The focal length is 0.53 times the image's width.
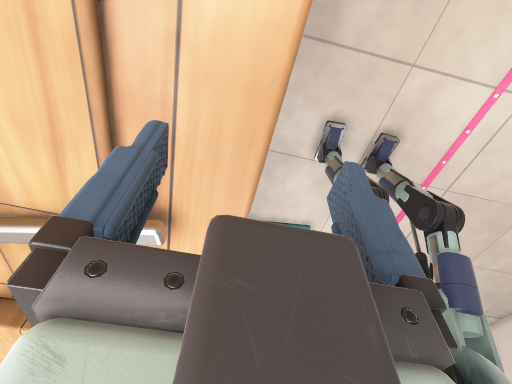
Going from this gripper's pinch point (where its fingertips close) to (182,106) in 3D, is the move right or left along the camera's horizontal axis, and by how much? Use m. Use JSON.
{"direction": "left", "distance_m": 0.052}

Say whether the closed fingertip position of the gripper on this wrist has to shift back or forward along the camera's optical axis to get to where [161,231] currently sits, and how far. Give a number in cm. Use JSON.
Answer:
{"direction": "forward", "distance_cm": 9.3}

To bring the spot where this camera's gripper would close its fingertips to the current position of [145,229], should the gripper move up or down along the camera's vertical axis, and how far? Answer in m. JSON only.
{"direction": "down", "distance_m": 0.049}

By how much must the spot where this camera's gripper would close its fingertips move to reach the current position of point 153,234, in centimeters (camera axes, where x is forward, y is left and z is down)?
(8.9, 8.9, 5.3)

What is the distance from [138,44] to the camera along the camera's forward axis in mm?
177

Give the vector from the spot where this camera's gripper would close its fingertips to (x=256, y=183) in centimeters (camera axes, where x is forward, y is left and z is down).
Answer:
(8.8, -0.1, 0.9)

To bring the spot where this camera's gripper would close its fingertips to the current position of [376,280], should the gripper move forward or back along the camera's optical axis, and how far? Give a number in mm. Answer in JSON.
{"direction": "back", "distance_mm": 54}

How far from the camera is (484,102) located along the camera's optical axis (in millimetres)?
918

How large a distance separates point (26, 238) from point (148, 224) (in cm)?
11.6

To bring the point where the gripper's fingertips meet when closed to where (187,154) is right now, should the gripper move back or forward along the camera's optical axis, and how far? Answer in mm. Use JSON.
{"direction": "forward", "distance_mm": 70}

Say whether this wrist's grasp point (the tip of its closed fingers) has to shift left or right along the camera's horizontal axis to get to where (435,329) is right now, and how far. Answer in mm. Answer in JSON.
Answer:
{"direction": "right", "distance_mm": 47}

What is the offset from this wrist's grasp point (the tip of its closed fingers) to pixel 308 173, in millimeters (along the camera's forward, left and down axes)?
(972, -212, -58)

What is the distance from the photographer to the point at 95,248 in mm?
68

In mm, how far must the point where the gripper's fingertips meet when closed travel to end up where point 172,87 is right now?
87

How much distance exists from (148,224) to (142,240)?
0.016 m

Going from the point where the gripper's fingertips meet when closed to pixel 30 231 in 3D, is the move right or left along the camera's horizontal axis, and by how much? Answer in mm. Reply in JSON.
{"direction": "left", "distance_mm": 201}

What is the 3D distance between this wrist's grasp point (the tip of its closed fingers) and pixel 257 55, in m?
0.073

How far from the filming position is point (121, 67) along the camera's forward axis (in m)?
0.187

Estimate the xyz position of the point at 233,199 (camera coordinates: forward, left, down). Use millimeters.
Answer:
(255, 20, 7)

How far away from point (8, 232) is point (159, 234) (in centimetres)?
13.8
